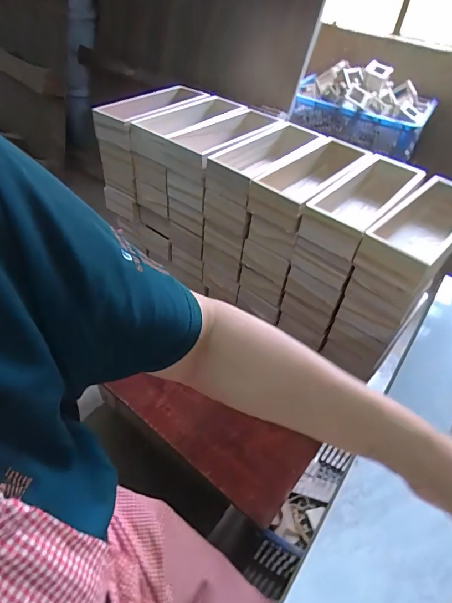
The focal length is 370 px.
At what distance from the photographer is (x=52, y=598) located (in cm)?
17.3

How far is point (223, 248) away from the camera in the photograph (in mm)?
782

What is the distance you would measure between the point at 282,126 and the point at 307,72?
1.121 meters

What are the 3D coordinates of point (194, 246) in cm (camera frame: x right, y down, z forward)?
(-7.3, -12.6, 85.3)

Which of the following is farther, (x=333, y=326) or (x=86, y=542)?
(x=333, y=326)

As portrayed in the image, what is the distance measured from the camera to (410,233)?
654 mm

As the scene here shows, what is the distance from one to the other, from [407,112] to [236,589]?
1.708 m

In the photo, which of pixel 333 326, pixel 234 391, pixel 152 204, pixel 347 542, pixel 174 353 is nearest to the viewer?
pixel 174 353

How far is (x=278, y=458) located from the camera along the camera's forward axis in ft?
2.234

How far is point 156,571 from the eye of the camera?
395 mm

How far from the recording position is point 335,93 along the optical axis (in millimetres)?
1682

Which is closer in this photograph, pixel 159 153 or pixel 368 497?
pixel 368 497

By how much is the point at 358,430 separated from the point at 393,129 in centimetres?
157.4

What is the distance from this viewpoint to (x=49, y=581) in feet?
0.562

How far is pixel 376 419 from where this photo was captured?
28.7cm

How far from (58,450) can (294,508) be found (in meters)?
0.994

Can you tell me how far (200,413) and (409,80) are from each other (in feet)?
5.749

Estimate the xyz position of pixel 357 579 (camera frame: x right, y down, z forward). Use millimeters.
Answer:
(130, 275, 367)

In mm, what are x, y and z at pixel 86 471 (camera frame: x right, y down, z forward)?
(-85, 103, 226)

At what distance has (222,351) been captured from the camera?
12.67 inches

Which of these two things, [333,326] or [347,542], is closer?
[347,542]

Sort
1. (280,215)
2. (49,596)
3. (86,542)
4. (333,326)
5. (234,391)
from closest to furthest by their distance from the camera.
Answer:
(49,596) < (86,542) < (234,391) < (280,215) < (333,326)

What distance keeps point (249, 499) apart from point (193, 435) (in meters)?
0.149
